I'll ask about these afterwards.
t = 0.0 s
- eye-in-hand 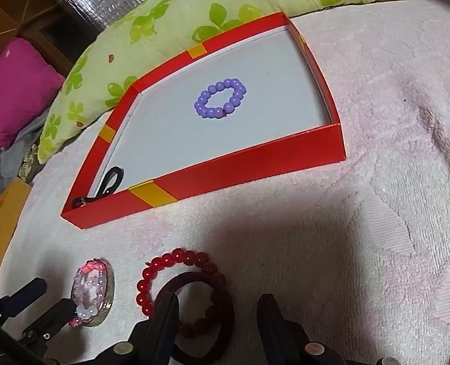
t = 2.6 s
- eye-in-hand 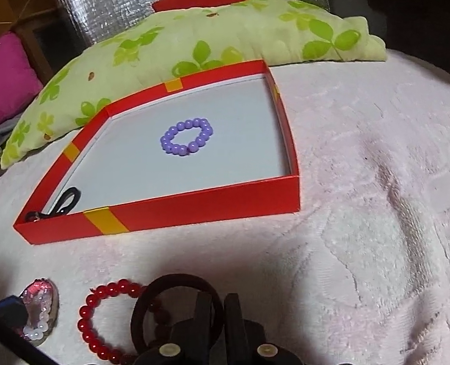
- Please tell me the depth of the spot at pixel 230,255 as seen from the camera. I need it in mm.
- 150mm
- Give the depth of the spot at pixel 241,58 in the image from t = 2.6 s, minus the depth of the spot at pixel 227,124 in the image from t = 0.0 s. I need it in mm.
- 179mm
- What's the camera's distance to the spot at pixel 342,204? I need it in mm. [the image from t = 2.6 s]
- 160mm
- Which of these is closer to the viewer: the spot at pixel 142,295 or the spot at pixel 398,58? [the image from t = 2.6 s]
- the spot at pixel 142,295
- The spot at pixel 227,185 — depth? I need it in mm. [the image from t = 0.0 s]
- 178mm
